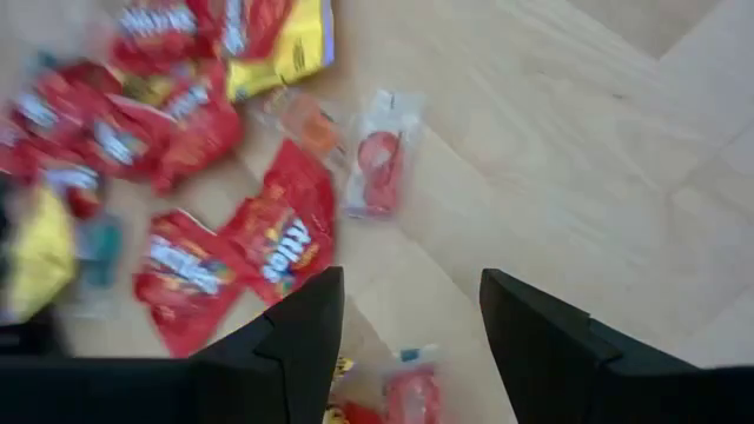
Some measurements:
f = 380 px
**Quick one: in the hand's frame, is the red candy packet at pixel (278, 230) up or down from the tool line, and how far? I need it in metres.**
0.025 metres down

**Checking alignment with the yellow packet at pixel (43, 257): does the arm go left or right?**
left

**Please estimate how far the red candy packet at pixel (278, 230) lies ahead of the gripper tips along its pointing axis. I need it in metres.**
0.095 metres

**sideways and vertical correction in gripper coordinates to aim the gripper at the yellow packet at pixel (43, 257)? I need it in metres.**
0.235 metres left, 0.060 metres down

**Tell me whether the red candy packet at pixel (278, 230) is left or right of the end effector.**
left

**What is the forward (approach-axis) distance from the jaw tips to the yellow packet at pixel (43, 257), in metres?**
0.130 metres

